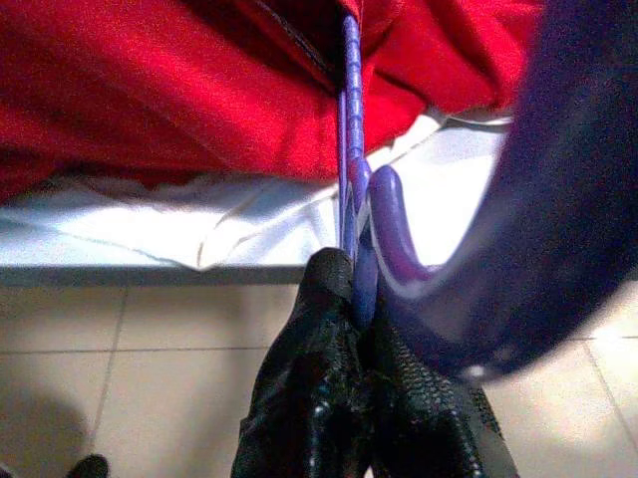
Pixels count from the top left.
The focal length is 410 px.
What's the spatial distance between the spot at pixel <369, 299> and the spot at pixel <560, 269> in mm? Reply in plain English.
In the real scene, the spot at pixel <369, 299> and the spot at pixel <560, 269> are separated by 32 millimeters, point to point.
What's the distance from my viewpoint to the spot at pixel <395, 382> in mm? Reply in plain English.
The scene depth at the spot at pixel <395, 382> is 63 millimeters.
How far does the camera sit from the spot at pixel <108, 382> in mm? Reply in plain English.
Looking through the camera, the spot at pixel <108, 382> is about 797 millimeters away.
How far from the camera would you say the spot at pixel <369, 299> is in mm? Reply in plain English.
The spot at pixel <369, 299> has a depth from the camera of 74 millimeters.
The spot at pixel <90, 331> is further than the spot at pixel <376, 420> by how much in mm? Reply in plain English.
From the viewpoint, the spot at pixel <90, 331> is farther than the spot at pixel <376, 420> by approximately 780 millimeters.
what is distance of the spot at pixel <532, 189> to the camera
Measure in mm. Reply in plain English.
The estimated depth of the spot at pixel <532, 189> from the camera is 53 millimeters.
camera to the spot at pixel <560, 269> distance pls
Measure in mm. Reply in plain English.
Measured from the camera, the spot at pixel <560, 269> is 53 millimeters away.
